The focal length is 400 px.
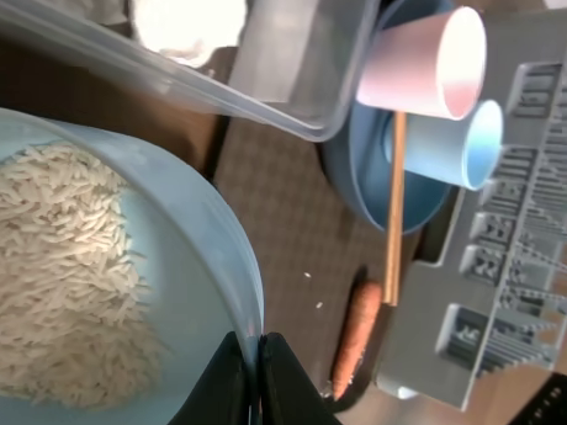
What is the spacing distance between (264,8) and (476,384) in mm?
859

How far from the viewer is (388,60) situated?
11.98 inches

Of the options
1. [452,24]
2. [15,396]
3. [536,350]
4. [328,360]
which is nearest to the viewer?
[15,396]

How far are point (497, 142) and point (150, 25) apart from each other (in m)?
0.327

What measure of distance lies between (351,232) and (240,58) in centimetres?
21.2

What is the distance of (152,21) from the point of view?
0.191m

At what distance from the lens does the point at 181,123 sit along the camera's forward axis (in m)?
0.244

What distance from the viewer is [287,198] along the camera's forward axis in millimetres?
324

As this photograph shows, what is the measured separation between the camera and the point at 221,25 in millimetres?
212

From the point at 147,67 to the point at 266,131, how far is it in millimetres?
168

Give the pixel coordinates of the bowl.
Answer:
(199, 222)

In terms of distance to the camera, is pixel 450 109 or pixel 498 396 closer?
pixel 450 109

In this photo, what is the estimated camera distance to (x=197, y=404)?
0.197 feet

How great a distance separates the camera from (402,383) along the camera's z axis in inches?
19.55

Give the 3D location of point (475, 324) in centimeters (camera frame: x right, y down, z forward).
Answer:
(21.2, 12.5, 46.4)

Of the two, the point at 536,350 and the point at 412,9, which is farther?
the point at 536,350

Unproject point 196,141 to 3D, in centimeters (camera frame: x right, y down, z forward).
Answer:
(-5.6, -4.6, 25.3)

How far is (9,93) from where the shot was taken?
175mm
